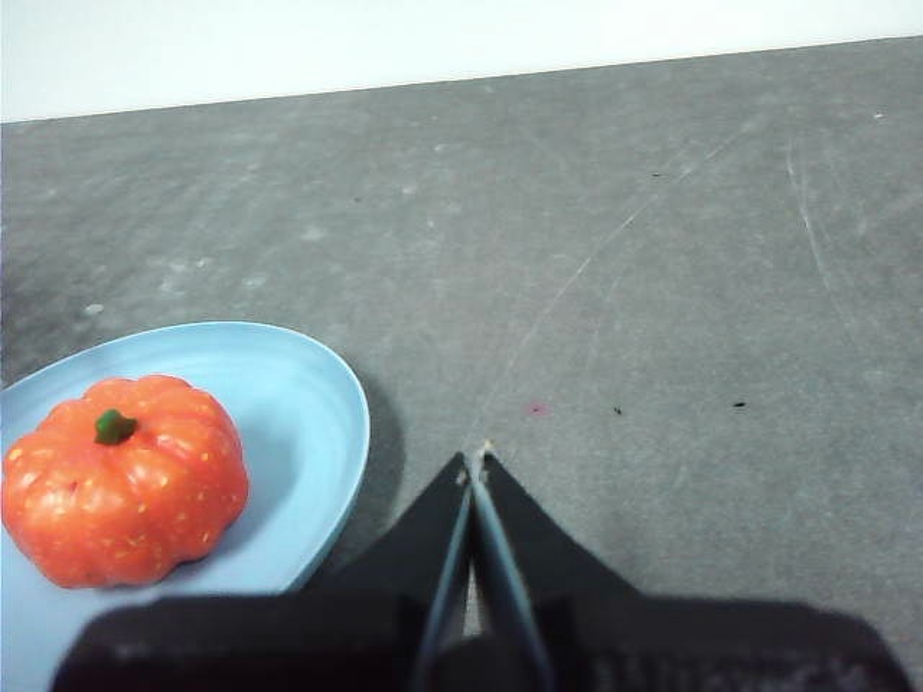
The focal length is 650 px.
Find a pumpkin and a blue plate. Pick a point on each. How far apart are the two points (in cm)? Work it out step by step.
Pumpkin: pixel (126, 486), depth ≈ 21.5 cm
Blue plate: pixel (293, 397), depth ≈ 31.6 cm
Difference in the image plane ≈ 3.4 cm
Depth difference = 31.6 - 21.5 = 10.1 cm
Distance = √(difference in the image plane² + depth difference²) = √(3.4² + 10.1²) = 10.7 cm
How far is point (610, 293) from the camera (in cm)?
36.5
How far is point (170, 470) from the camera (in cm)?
22.0
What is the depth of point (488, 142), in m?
0.566
